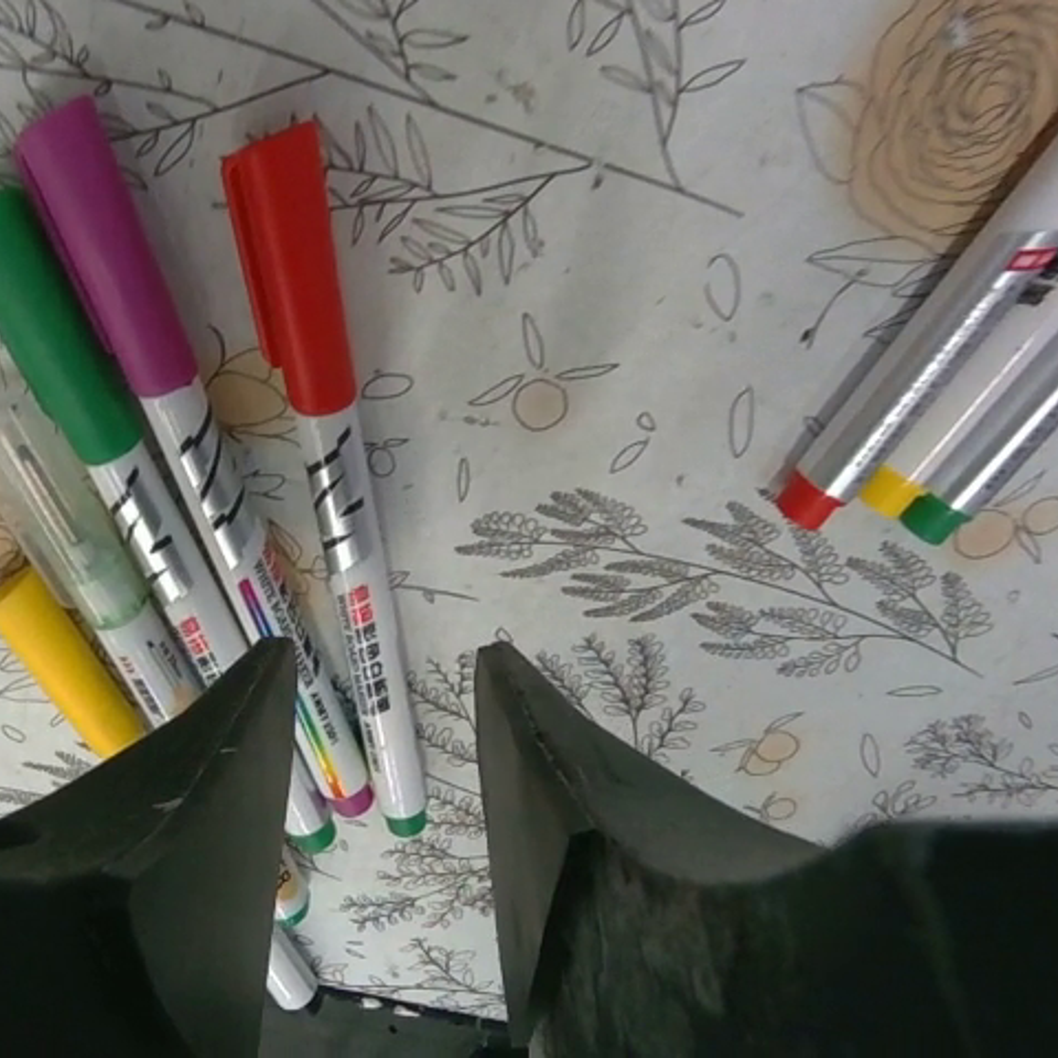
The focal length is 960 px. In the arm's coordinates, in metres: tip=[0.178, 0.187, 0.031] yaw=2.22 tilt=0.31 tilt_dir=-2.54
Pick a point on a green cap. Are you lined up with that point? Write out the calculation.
Green cap: at (1, 252)
Going straight down, the gripper lands at: (384, 574)
Error right in the image ≈ -0.053 m
Error up in the image ≈ 0.059 m
Image right, in the arm's axes = (cos(yaw), sin(yaw)) = (cos(2.22), sin(2.22)) = (-0.605, 0.797)
Image up, in the arm's axes = (-sin(yaw), cos(yaw)) = (-0.797, -0.605)
Move = error right × image right + error up × image up = -0.053 × (-0.605, 0.797) + 0.059 × (-0.797, -0.605) = (-0.015, -0.078) m
Target = tip + move = (0.178, 0.187) + (-0.015, -0.078) = (0.163, 0.109) m
Length of the move = √((-0.015)² + (-0.078)²) = 0.079 m
Lined up (within 0.02 m)? 0.079 ≥ 0.02, so no
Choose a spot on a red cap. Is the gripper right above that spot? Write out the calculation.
Red cap: at (274, 170)
Going straight down, the gripper lands at: (384, 574)
Error right in the image ≈ -0.014 m
Error up in the image ≈ 0.069 m
Image right, in the arm's axes = (cos(yaw), sin(yaw)) = (cos(2.22), sin(2.22)) = (-0.605, 0.797)
Image up, in the arm's axes = (-sin(yaw), cos(yaw)) = (-0.797, -0.605)
Move = error right × image right + error up × image up = -0.014 × (-0.605, 0.797) + 0.069 × (-0.797, -0.605) = (-0.047, -0.053) m
Target = tip + move = (0.178, 0.187) + (-0.047, -0.053) = (0.131, 0.134) m
Length of the move = √((-0.047)² + (-0.053)²) = 0.071 m
Lined up (within 0.02 m)? 0.071 ≥ 0.02, so no
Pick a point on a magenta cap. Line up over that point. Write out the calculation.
Magenta cap: at (67, 159)
Going straight down, the gripper lands at: (384, 574)
Error right in the image ≈ -0.042 m
Error up in the image ≈ 0.071 m
Image right, in the arm's axes = (cos(yaw), sin(yaw)) = (cos(2.22), sin(2.22)) = (-0.605, 0.797)
Image up, in the arm's axes = (-sin(yaw), cos(yaw)) = (-0.797, -0.605)
Move = error right × image right + error up × image up = -0.042 × (-0.605, 0.797) + 0.071 × (-0.797, -0.605) = (-0.031, -0.076) m
Target = tip + move = (0.178, 0.187) + (-0.031, -0.076) = (0.147, 0.111) m
Length of the move = √((-0.031)² + (-0.076)²) = 0.082 m
Lined up to begin with (within 0.02 m)? 0.082 ≥ 0.02, so no
